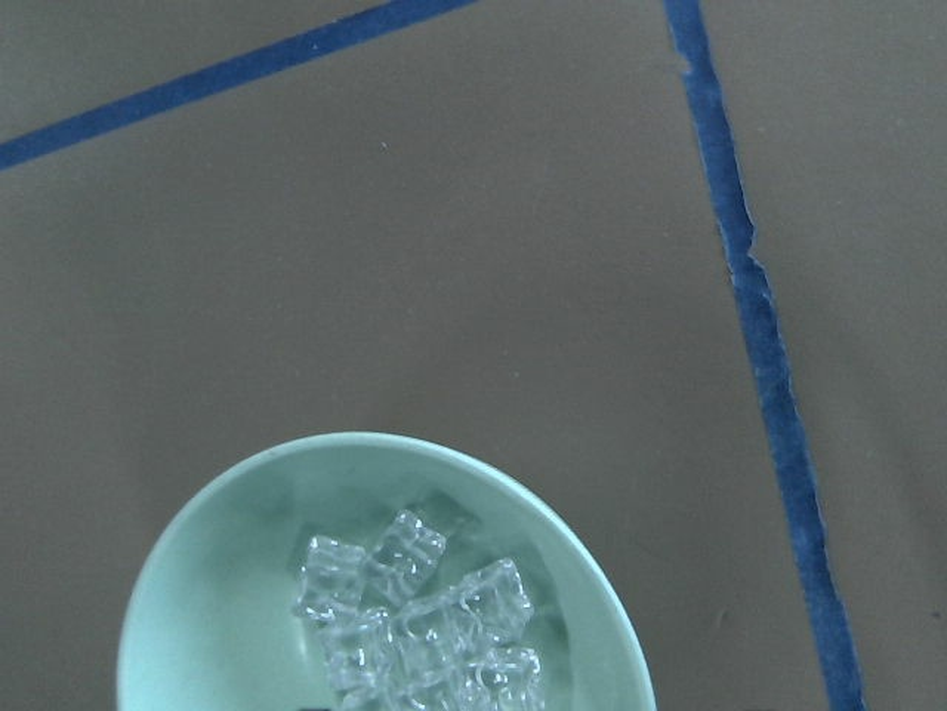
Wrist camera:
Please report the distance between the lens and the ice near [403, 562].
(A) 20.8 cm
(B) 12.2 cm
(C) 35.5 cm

(A) 20.8 cm

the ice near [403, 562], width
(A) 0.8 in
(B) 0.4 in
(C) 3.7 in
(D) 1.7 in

(A) 0.8 in

